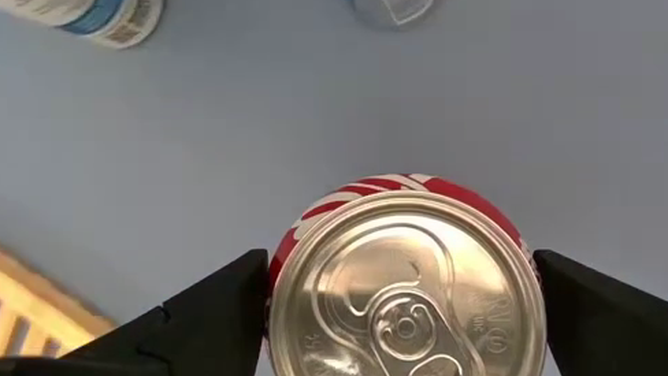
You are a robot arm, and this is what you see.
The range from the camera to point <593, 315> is 7.8 centimetres.
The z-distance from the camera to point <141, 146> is 28.4 centimetres.
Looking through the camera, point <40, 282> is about 29.6 centimetres away.
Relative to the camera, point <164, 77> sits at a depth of 27.5 centimetres.
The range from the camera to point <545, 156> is 20.3 centimetres.
